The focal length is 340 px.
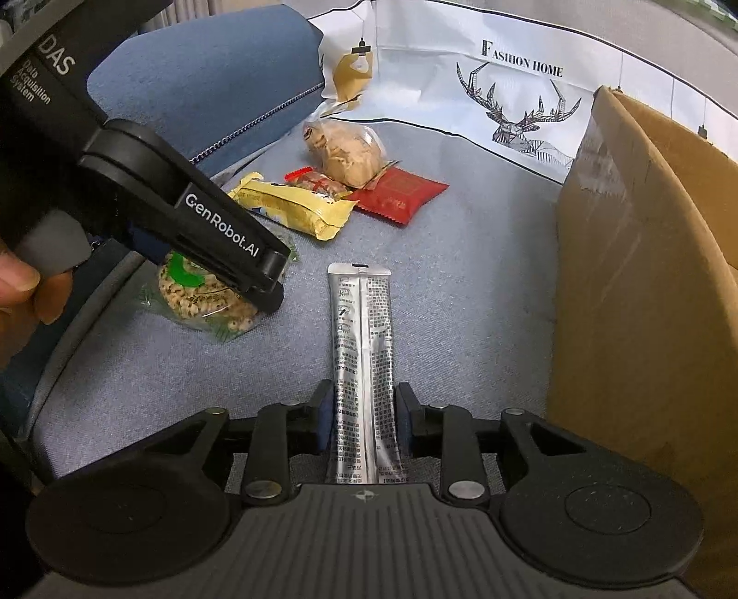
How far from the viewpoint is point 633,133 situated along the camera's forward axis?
0.389 feet

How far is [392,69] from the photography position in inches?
16.95

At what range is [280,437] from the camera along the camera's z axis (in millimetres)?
77

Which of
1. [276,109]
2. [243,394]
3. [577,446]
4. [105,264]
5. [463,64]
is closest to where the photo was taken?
[577,446]

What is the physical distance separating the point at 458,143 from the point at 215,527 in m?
0.375

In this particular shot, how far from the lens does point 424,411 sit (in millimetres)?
100

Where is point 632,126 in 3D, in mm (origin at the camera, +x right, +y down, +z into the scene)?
(142, -98, 122)

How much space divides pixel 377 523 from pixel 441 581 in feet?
0.052

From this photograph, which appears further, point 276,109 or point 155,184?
point 276,109

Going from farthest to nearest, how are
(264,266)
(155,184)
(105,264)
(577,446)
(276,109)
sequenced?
(276,109), (105,264), (264,266), (155,184), (577,446)

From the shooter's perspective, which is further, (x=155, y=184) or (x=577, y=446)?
(x=155, y=184)

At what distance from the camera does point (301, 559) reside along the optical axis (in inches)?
1.57

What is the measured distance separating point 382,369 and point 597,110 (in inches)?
9.82

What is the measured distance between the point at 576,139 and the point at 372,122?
0.954ft

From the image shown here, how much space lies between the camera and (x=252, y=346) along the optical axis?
7.44 inches

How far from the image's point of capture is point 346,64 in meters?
0.399

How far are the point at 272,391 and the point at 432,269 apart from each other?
12.8 cm

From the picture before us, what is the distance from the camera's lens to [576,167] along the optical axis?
0.228 metres

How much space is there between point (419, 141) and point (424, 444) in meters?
0.322

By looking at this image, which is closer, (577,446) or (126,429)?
(577,446)

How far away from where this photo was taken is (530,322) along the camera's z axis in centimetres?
20.0

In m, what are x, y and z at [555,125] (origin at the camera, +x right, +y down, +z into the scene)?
(0.271, -0.264, 0.387)

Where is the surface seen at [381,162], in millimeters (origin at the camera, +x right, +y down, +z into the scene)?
(13, -129, 282)
